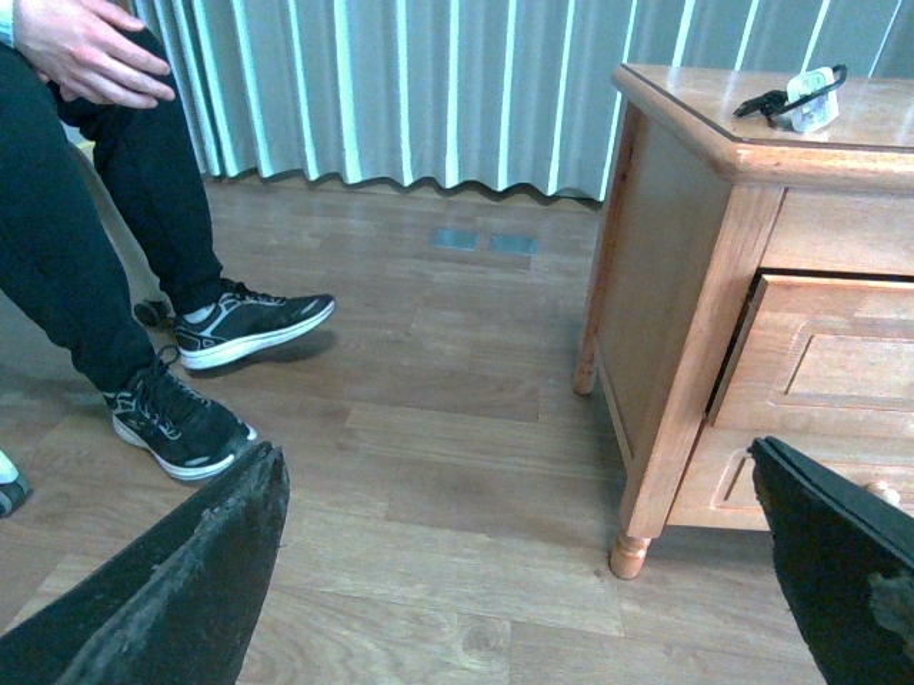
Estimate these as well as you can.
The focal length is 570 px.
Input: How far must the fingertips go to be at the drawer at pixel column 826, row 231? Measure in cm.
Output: ~41.7 cm
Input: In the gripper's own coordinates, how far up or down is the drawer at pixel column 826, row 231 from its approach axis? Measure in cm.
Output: down: 6.4 cm
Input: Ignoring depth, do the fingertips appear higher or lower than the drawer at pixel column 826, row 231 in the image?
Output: lower
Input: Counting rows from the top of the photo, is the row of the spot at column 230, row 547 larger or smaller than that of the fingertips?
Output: larger
